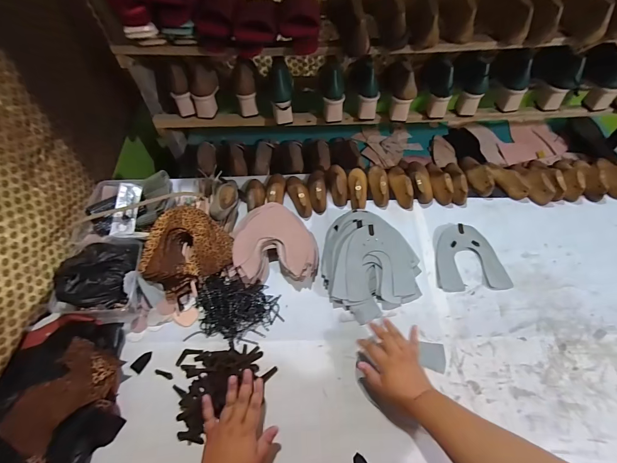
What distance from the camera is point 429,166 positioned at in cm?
87.8

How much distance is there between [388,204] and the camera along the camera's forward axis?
32.94 inches

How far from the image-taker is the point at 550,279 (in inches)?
28.25

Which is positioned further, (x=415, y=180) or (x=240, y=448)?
(x=415, y=180)

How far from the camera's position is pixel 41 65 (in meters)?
0.715

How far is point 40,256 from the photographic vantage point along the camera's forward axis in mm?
689

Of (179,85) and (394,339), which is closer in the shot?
(394,339)

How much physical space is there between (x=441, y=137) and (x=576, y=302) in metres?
0.718

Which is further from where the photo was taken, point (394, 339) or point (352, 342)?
point (352, 342)

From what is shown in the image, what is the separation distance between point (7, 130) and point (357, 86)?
0.789 metres

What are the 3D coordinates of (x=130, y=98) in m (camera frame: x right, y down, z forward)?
(-0.638, -0.476, 1.126)

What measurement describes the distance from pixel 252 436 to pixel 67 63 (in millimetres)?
971

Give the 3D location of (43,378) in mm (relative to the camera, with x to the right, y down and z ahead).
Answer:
(-522, 290, 611)

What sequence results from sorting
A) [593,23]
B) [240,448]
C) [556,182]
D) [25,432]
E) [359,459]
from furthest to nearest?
[556,182] → [593,23] → [25,432] → [240,448] → [359,459]

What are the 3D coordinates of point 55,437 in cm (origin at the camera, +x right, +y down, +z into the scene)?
(-41.8, 34.2, 51.3)

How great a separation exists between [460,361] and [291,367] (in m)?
0.334

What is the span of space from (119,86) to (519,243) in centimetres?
129.3

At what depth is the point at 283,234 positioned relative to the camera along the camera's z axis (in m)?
0.720

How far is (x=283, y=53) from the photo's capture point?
0.717 meters

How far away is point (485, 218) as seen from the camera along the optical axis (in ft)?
2.661

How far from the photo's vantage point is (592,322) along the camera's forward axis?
2.149 ft

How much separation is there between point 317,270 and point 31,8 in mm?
866

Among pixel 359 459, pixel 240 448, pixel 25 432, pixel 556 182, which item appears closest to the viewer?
pixel 359 459
